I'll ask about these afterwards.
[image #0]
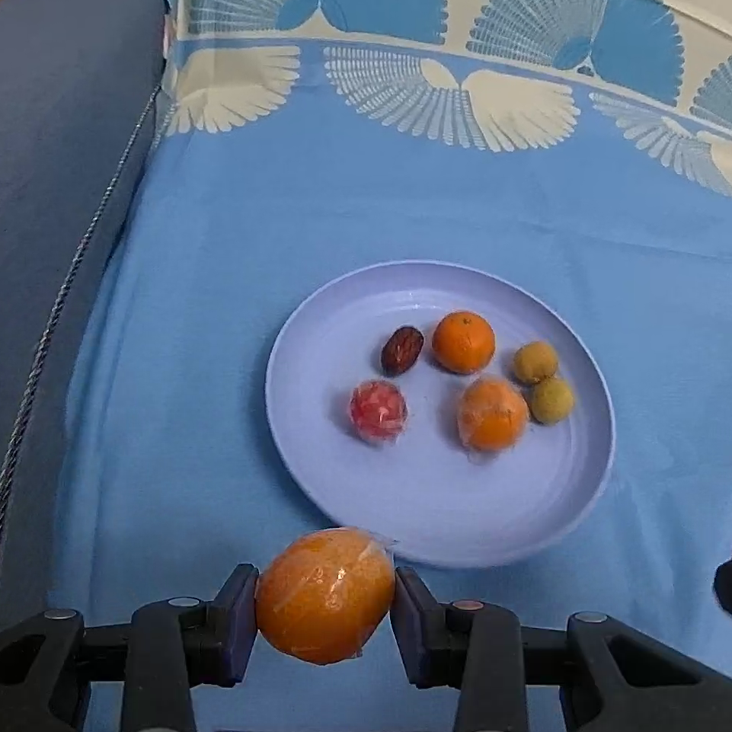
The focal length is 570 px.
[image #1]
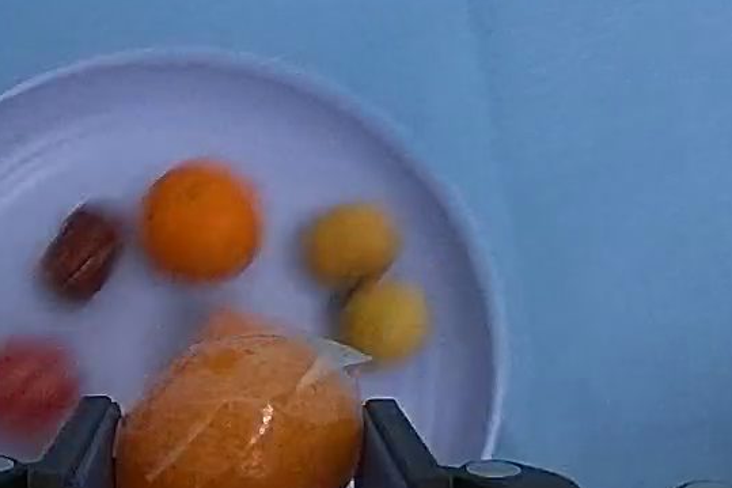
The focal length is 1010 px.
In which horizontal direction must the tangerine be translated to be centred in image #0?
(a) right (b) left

b

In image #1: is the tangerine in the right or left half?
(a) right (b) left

b

